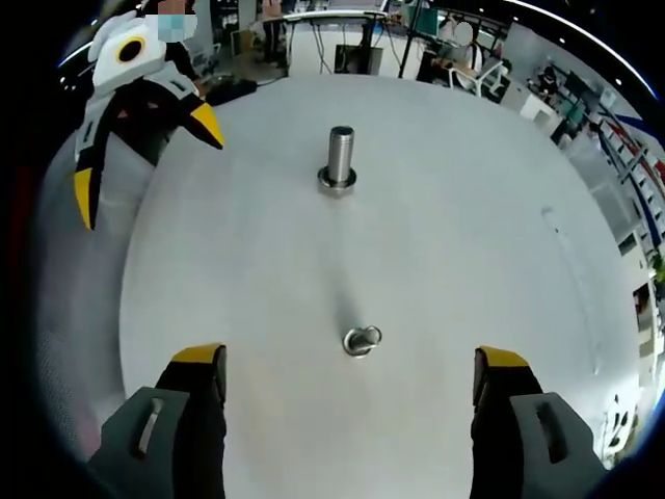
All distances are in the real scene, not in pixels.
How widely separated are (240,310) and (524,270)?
0.285m

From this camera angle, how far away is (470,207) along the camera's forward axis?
0.216 m

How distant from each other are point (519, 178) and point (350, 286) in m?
0.350

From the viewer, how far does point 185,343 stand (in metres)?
0.131

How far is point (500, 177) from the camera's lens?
25.7 cm

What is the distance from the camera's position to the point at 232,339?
0.139 m

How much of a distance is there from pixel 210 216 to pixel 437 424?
0.268 metres

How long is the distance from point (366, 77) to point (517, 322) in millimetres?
546

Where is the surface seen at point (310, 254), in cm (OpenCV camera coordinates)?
(-2.4, 0.1, 17.5)

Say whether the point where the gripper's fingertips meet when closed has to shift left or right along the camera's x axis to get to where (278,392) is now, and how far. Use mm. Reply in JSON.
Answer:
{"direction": "left", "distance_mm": 46}

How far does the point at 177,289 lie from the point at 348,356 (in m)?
0.152

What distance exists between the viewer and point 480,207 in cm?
21.9

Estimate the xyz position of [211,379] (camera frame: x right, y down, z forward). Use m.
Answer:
(-0.050, 0.050, 0.065)

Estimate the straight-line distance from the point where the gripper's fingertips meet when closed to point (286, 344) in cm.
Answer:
4.5

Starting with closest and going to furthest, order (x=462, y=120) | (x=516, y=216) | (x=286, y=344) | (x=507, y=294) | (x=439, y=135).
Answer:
(x=286, y=344)
(x=507, y=294)
(x=516, y=216)
(x=439, y=135)
(x=462, y=120)

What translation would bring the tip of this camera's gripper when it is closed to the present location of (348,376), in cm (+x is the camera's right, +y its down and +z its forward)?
(0.2, 2.3, 0.9)

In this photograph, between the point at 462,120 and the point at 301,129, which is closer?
the point at 301,129

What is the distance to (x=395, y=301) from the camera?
0.162 metres

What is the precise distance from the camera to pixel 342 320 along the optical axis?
152 millimetres

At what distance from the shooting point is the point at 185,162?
223 mm

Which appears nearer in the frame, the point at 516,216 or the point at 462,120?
the point at 516,216

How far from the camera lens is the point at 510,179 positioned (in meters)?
0.261

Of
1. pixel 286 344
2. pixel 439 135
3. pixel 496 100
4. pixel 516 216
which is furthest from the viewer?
pixel 496 100

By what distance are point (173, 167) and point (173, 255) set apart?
0.486 ft

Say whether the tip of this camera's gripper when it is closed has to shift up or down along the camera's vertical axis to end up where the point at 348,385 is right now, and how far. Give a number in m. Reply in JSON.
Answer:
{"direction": "down", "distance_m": 0.028}

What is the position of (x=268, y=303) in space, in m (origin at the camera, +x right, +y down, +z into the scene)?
(-0.053, 0.037, 0.154)

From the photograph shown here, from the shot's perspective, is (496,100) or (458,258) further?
(496,100)
